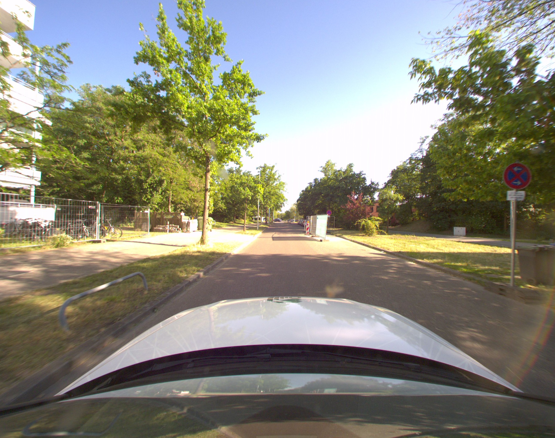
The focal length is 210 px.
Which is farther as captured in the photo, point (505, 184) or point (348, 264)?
point (348, 264)

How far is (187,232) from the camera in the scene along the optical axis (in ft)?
58.8

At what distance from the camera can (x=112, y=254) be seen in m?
7.67

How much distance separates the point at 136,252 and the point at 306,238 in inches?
466

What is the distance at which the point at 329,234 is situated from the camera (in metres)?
23.9

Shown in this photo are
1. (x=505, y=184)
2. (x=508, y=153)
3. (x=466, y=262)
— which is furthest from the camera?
(x=466, y=262)

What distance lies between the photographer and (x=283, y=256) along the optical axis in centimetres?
878

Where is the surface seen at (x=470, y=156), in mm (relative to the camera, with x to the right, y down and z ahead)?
(6035, -1936, 6637)

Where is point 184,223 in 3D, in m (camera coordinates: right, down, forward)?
(-8.52, 0.47, 18.17)

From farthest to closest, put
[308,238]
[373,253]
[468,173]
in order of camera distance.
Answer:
[308,238]
[373,253]
[468,173]

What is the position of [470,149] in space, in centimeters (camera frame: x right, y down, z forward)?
(600, -213, 660)

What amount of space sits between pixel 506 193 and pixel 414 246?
240 inches

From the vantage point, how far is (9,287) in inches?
160

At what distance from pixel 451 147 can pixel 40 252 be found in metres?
12.5

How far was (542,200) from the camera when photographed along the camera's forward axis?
5.27 metres

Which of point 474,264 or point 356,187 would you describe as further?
point 356,187

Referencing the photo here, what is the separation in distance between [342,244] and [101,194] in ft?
74.9

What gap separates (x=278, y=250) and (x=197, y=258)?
3988 mm

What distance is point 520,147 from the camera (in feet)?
18.4

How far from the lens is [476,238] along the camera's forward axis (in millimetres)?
18483

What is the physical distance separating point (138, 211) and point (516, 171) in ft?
83.4

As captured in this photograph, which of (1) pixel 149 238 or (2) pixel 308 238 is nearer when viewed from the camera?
(1) pixel 149 238

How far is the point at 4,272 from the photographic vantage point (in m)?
5.01
